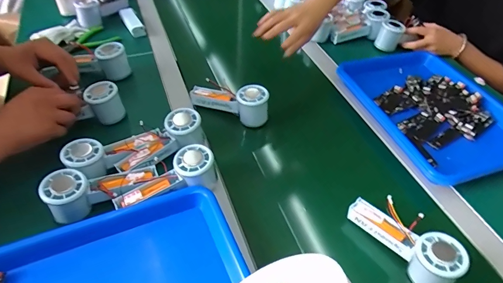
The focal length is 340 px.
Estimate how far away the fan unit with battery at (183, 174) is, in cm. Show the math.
Opposite edges: (112, 199), (217, 177)
Actual span: about 15.5 cm
Span in pixels = sqrt((217 - 112)^2 + (199 - 177)^2) = 107 px
Distance = focal length * actual span / span in pixels = 340 * 15.5 / 107 = 49.3 cm
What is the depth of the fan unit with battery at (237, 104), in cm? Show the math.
Opposite edges: (190, 97), (269, 97)
Actual span: about 15.0 cm
Span in pixels = 269 - 190 = 79 px
Distance = focal length * actual span / span in pixels = 340 * 15.0 / 79 = 64.6 cm
